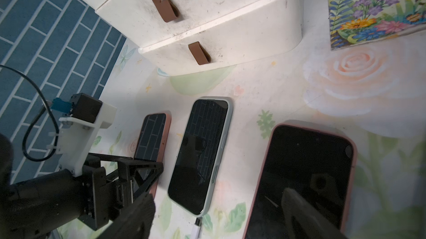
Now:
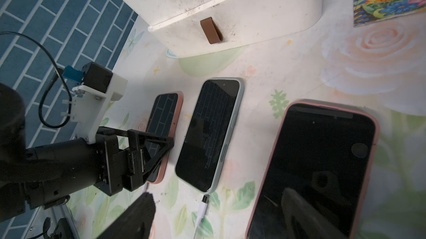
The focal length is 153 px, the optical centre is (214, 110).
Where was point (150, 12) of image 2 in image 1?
[139, 36]
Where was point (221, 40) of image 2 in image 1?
[209, 61]
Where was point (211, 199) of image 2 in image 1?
[204, 222]
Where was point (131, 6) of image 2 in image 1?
[121, 31]
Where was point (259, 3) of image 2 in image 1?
[242, 29]
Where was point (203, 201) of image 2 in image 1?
[196, 223]
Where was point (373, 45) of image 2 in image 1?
[348, 68]
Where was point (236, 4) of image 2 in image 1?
[221, 30]
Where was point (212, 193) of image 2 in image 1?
[205, 216]
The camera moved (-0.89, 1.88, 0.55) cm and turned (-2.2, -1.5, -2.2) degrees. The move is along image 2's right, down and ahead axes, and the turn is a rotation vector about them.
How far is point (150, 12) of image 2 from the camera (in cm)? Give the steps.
Match in image 1: (139, 36)
Lens distortion: small, but non-square pixels can throw off triangulation
Depth by eye ≈ 24.1 cm
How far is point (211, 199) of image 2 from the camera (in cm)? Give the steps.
Match in image 1: (204, 222)
Lens distortion: small, but non-square pixels can throw off triangulation
Depth by eye ≈ 19.2 cm
